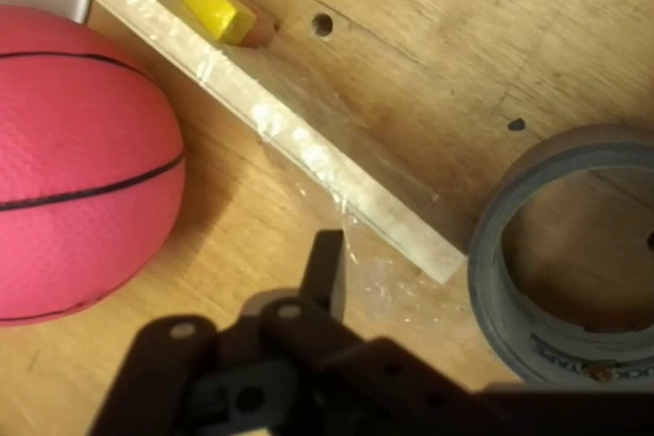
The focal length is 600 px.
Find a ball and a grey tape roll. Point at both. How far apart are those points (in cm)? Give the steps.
Ball: at (26, 144), depth ≈ 19.5 cm
Grey tape roll: at (646, 359), depth ≈ 21.1 cm
Gap in the image plane ≈ 22.2 cm
Depth gap = 21.1 - 19.5 = 1.6 cm
Total distance = √(gap in the image plane² + depth gap²) = √(22.2² + 1.6²) = 22.3 cm
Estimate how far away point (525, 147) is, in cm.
23.5
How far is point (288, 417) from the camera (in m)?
0.116
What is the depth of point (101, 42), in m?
0.231
